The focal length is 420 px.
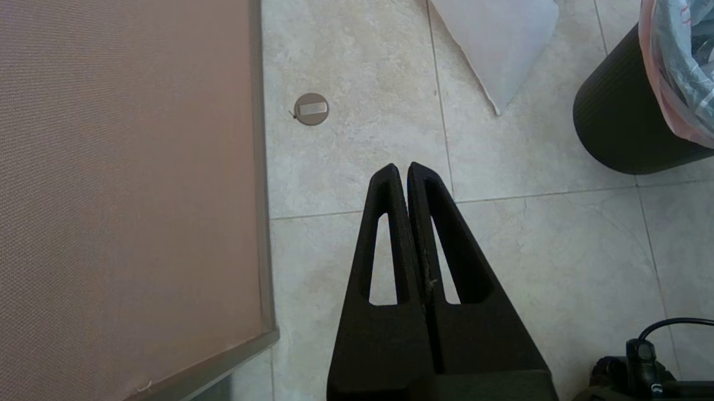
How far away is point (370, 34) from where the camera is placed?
0.74 m

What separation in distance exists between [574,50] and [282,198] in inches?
22.76

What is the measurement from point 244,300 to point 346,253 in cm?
18.9

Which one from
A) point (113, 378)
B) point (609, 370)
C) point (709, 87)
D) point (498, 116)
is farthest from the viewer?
point (498, 116)

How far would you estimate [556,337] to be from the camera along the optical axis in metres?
0.63

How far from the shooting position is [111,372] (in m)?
0.30

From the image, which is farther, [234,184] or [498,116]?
[498,116]

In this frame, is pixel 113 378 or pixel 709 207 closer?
pixel 113 378

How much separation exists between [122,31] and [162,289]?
0.23 meters

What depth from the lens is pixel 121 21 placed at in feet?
1.22

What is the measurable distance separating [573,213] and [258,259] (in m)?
0.50

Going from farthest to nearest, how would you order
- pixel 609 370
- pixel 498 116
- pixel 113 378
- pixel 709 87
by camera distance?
pixel 498 116 > pixel 609 370 > pixel 709 87 > pixel 113 378

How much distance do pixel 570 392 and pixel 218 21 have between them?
72.0cm

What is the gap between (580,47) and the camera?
2.414ft

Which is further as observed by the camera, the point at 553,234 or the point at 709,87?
the point at 553,234

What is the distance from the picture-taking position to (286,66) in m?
0.72

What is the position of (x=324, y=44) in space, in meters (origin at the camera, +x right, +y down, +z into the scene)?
(-0.057, -0.275, 0.735)

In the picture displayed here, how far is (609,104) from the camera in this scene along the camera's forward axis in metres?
0.60

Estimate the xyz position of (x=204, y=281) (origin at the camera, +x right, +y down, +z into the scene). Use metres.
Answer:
(-0.154, 0.082, 0.430)

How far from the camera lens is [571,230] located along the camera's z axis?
0.66m

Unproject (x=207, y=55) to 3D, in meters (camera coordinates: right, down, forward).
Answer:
(-0.175, -0.170, 0.492)

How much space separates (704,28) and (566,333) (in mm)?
468

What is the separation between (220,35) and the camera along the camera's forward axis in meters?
0.54
